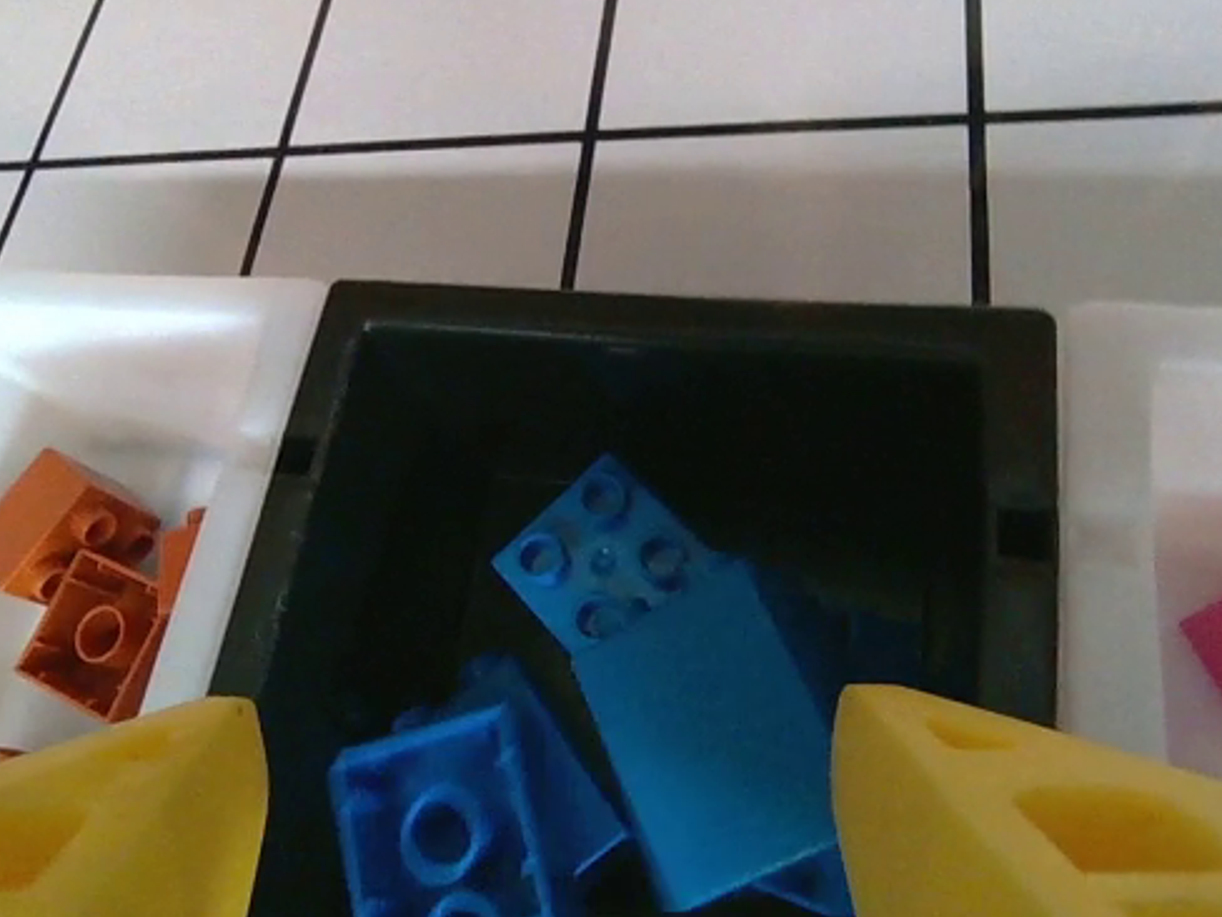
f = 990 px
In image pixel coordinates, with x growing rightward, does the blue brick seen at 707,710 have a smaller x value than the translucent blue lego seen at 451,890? no
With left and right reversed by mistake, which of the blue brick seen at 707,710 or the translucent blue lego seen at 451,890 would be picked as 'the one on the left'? the blue brick
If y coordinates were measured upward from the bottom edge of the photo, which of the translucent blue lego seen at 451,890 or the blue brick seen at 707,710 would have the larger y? the blue brick
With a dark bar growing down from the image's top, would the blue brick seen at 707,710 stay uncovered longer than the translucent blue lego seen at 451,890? no
